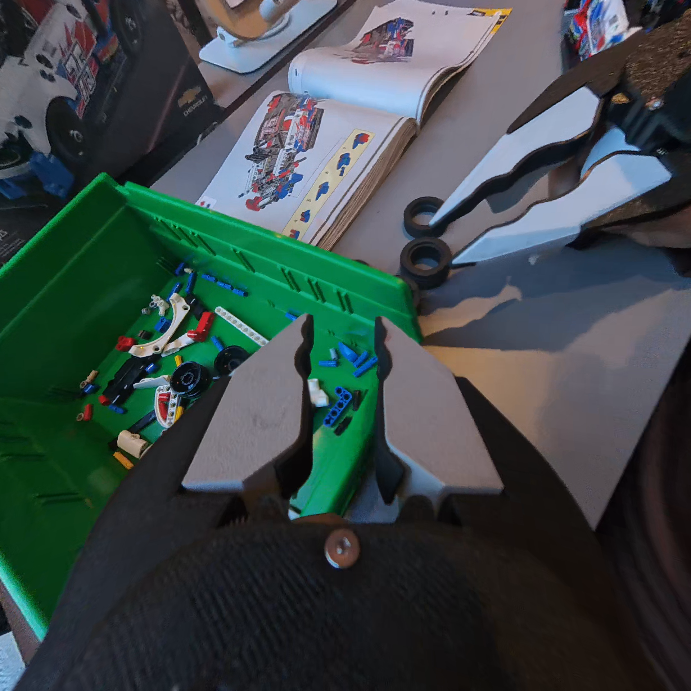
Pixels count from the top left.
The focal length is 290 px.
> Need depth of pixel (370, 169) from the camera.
Its depth is about 29.3 centimeters.
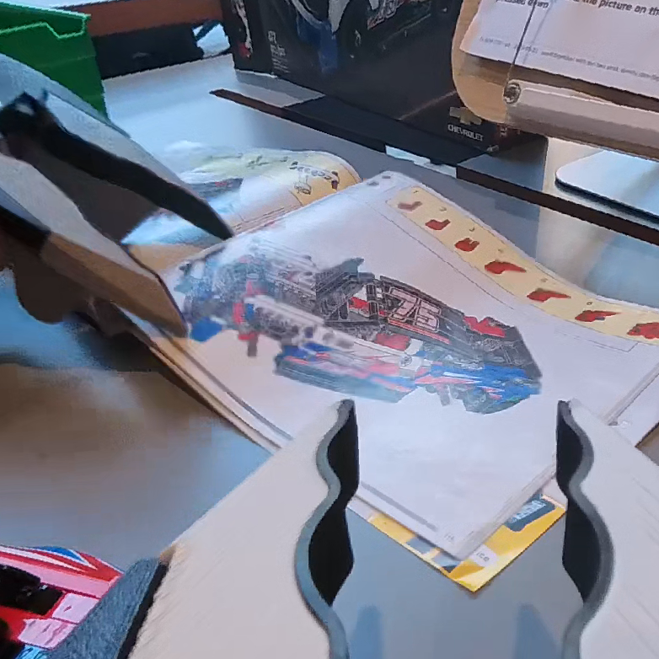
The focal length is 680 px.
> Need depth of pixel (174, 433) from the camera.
Its depth is about 31.5 centimeters.
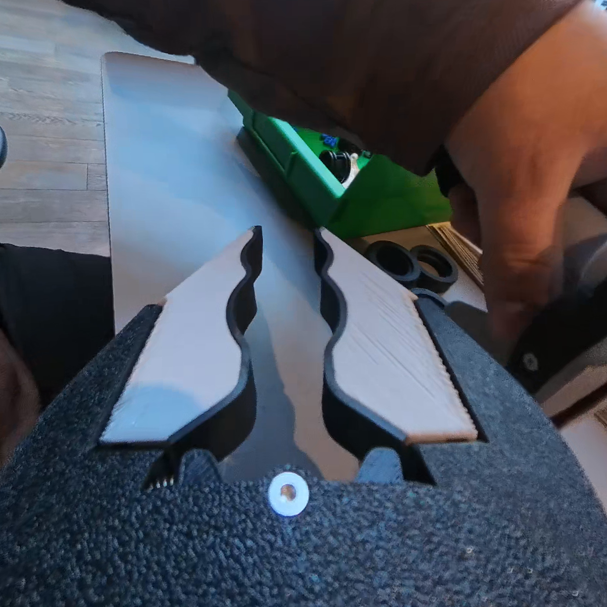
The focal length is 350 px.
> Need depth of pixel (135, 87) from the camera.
Its depth is about 34.9 centimeters.
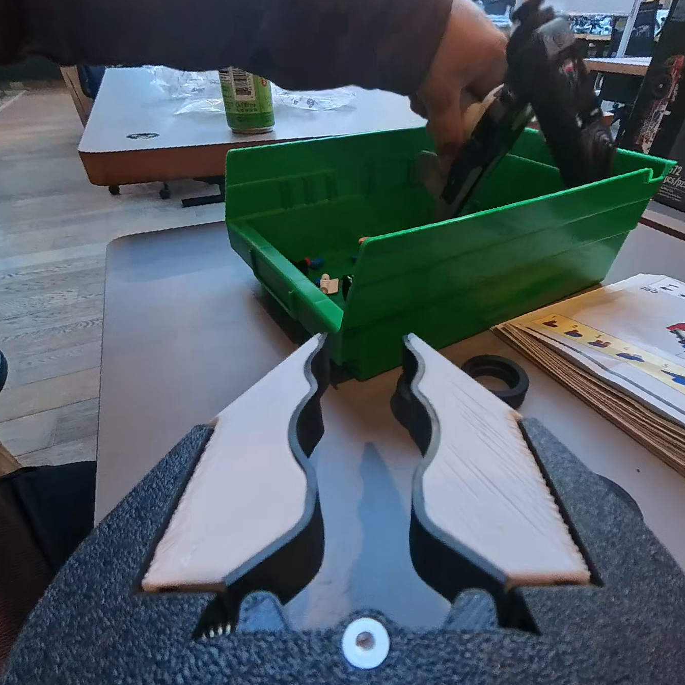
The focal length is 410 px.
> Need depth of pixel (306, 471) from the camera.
Its depth is about 8.0 centimeters.
